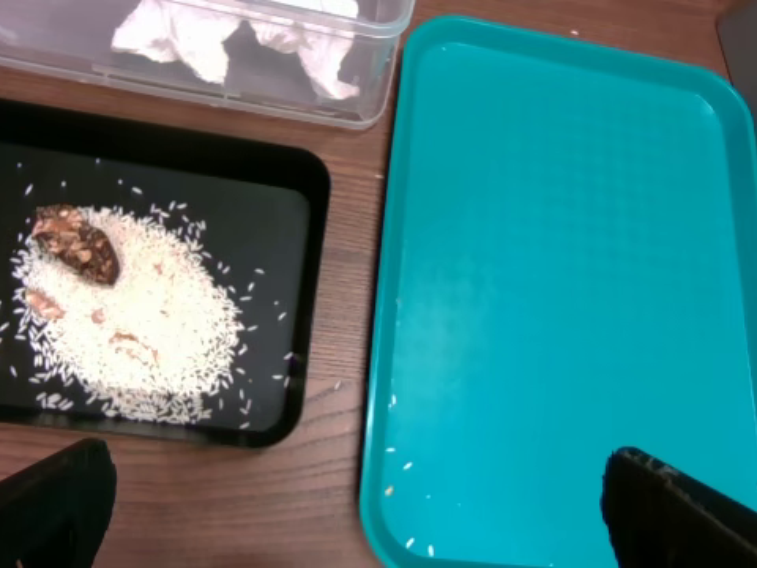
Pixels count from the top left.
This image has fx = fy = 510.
(1) Find the true width of the small brown food scrap at [70, 239]. Measure in cm.
Solution: about 2.6 centimetres
(2) Report the depth value at the small brown food scrap at [70, 239]. Measure in cm.
Solution: about 30.3 centimetres
